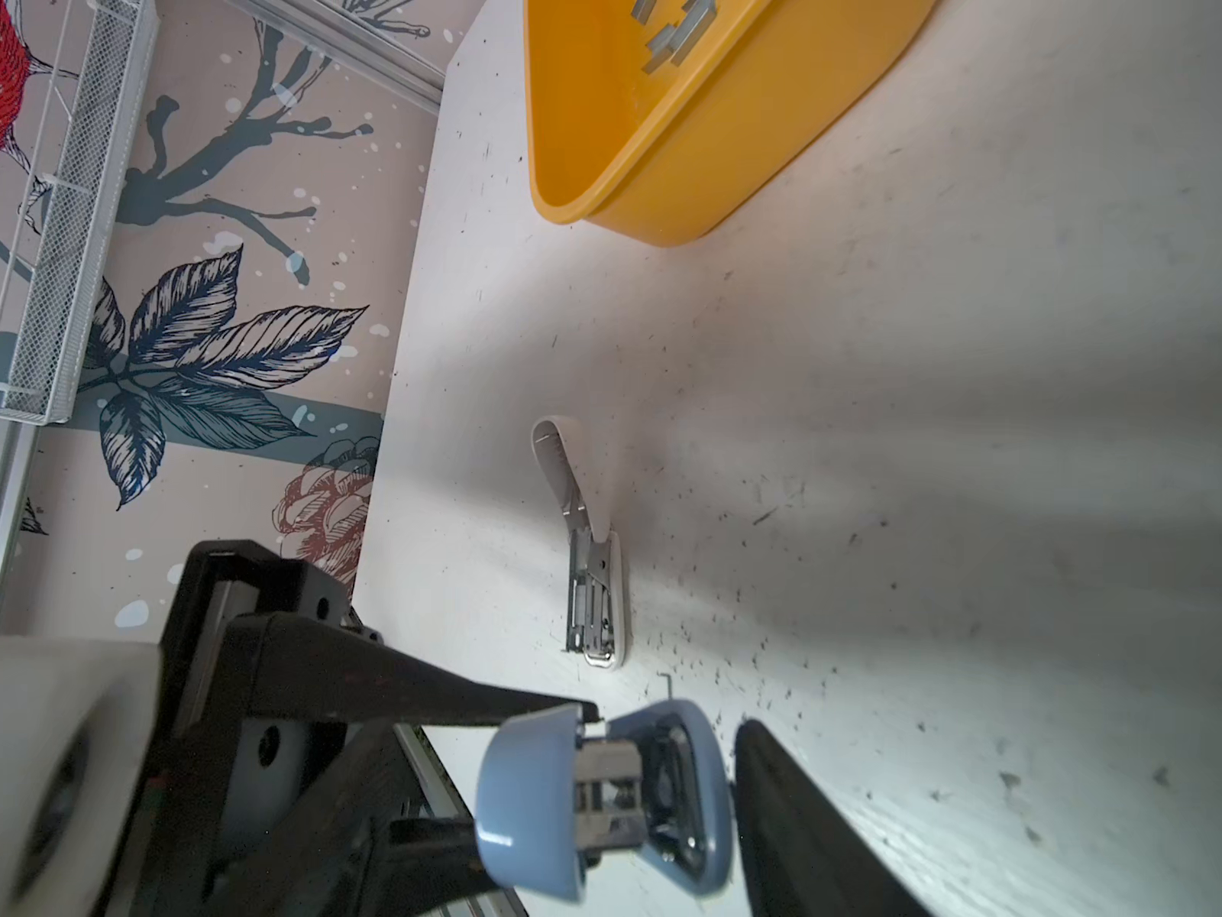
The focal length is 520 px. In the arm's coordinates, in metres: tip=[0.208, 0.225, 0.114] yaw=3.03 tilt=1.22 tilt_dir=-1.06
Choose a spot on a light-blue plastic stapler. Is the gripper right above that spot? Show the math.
Light-blue plastic stapler: pixel (528, 800)
Going straight down, the gripper lands at: (862, 721)
Error right in the image ≈ 0.007 m (measured in the arm's xy plane; from this camera angle, the point appears left of the landing spot)
Error up in the image ≈ -0.006 m
Image right, in the arm's axes = (cos(yaw), sin(yaw)) = (cos(3.03), sin(3.03)) = (-0.994, 0.111)
Image up, in the arm's axes = (-sin(yaw), cos(yaw)) = (-0.111, -0.994)
Move = error right × image right + error up × image up = 0.007 × (-0.994, 0.111) + (-0.006) × (-0.111, -0.994) = (-0.006, 0.007) m
Target = tip + move = (0.208, 0.225) + (-0.006, 0.007) = (0.202, 0.232) m
Length of the move = √((-0.006)² + 0.007²) = 0.009 m
Lined up (within 0.02 m)? 0.009 < 0.02, so yes
